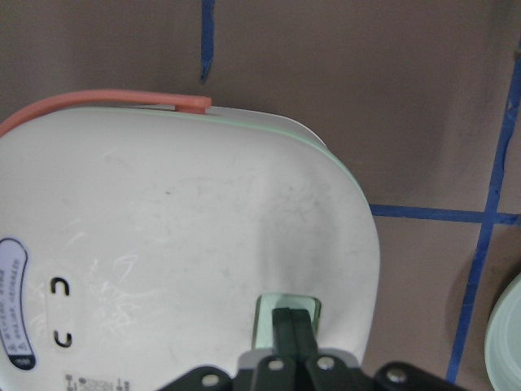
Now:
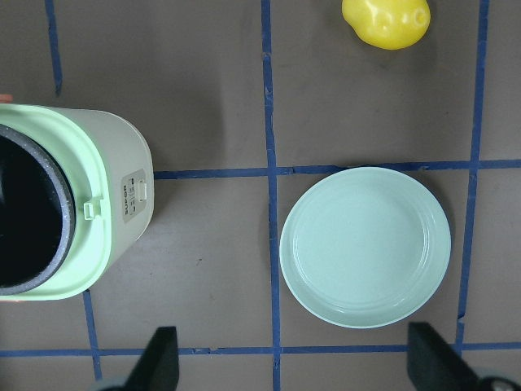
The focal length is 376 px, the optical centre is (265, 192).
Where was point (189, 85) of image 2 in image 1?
[398, 85]
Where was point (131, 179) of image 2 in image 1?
hidden
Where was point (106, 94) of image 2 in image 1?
[274, 88]
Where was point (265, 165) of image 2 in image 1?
[481, 209]
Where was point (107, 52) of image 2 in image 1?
[287, 26]
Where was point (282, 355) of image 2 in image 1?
out of view
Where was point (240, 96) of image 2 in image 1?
[470, 109]
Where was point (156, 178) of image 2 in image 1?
hidden
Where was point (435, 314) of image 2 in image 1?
out of view
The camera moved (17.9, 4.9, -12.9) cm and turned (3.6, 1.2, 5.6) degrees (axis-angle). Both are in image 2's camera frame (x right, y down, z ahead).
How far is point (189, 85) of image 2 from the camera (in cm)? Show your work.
In image 1: (398, 85)
Lens distortion: small
With the camera's turn undone = (398, 85) rotated by (-3.6, -1.2, -5.6) degrees = (377, 99)
Shift in x = 377 − 189 = 188 px
Pixels from centre = 377 − 265 = 112 px
Depth = (focal length × move right − pixels from centre × move ahead) / shift = (376 × 17.9 − 112 × (-12.9)) / 188 = (6730.4 − (-1444.8)) / 188 = 8175.2 / 188 = 43.5 cm
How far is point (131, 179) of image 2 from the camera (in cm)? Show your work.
In image 1: hidden, so can't triangulate
Depth ≈ 35.4 cm
